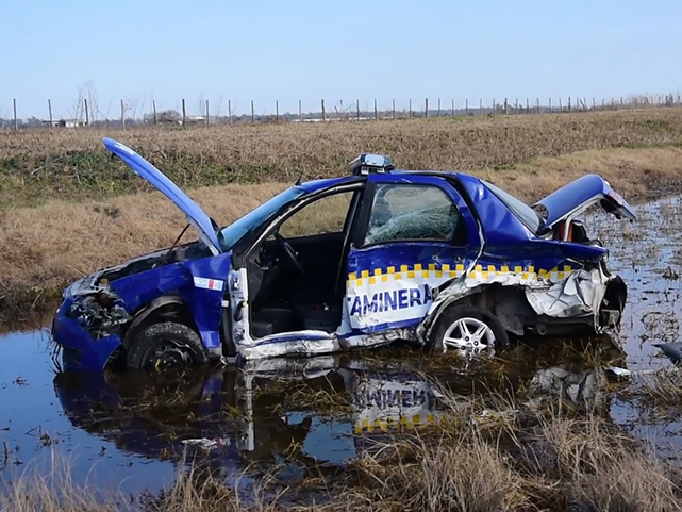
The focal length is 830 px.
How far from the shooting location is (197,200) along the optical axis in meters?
15.5

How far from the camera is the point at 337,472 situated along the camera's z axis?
4.80 metres

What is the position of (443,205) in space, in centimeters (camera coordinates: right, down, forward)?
(86, -42, 698)

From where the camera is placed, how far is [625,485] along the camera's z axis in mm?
3845

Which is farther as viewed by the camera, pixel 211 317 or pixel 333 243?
pixel 333 243

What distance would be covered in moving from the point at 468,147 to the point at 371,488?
26426mm

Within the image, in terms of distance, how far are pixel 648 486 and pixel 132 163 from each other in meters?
4.39

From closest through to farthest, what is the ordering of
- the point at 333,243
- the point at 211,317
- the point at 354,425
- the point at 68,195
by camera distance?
the point at 354,425, the point at 211,317, the point at 333,243, the point at 68,195

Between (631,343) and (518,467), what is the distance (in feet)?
11.0

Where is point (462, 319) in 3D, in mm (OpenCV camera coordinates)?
(1009, 531, 6873)

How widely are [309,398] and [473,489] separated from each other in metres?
2.32

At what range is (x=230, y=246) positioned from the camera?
22.5ft

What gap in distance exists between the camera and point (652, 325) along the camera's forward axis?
7942mm

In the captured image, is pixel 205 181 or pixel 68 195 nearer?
pixel 68 195

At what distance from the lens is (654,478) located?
3895 millimetres

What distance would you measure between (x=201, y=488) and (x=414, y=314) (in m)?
2.88

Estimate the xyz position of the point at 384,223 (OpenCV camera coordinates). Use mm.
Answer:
(365, -276, 6912)

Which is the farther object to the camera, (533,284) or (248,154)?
(248,154)

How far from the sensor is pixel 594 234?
1379 centimetres

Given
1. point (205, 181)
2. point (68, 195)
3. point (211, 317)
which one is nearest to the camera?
point (211, 317)

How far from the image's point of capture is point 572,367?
22.5ft

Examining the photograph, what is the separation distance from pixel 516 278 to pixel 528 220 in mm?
563

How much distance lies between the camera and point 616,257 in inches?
455
